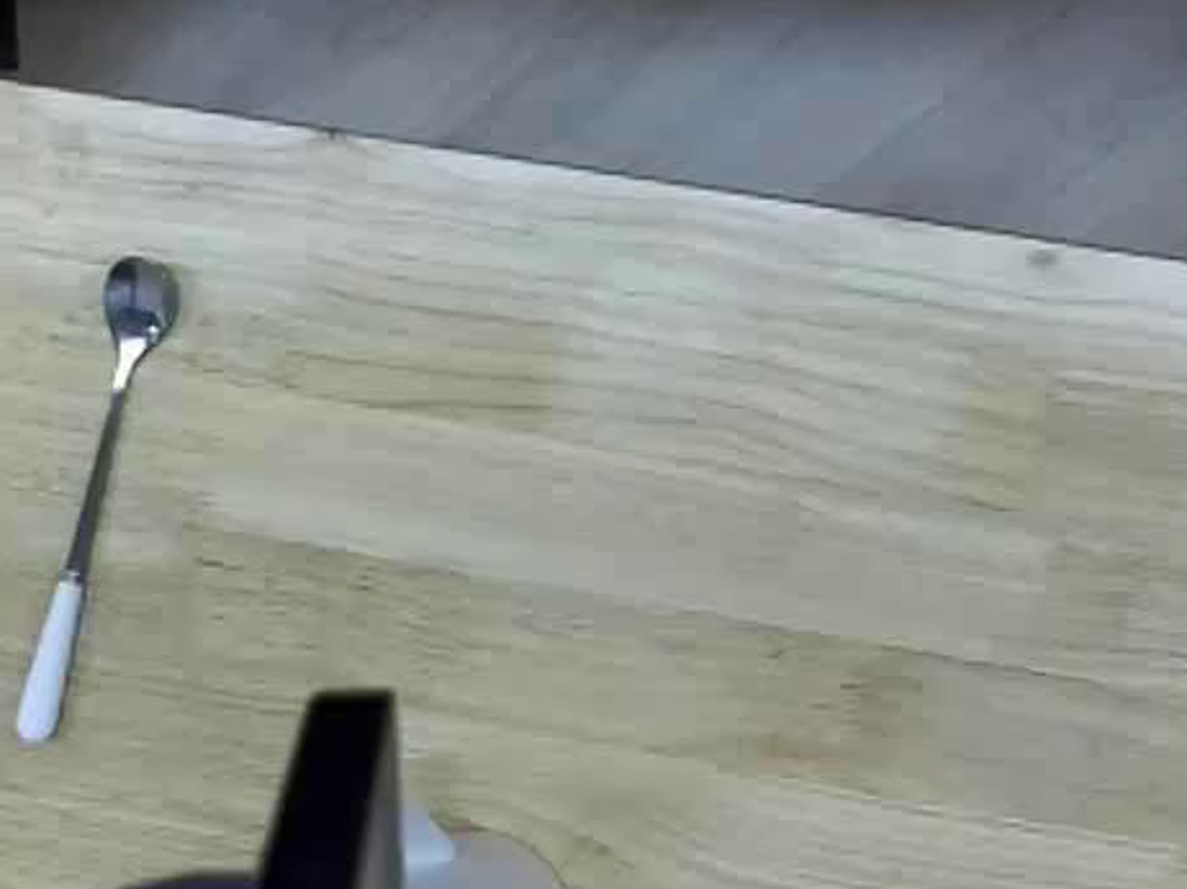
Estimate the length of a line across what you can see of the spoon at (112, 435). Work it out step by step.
Actual size ≈ 17.0 cm
Edges: (53, 732), (148, 261)
Size in pixels = √((148 - 53)² + (732 - 261)²) = 480 px
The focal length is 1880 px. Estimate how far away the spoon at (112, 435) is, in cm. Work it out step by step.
Depth = focal length · actual size / size in pixels = 1880 · 17.0 / 480 = 66.6 cm
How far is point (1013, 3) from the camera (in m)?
1.229
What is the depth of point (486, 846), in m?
0.647
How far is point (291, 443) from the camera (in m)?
0.637
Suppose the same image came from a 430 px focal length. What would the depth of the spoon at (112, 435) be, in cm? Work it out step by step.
Depth = focal length · actual size / size in pixels = 430 · 17.0 / 480 = 15.2 cm
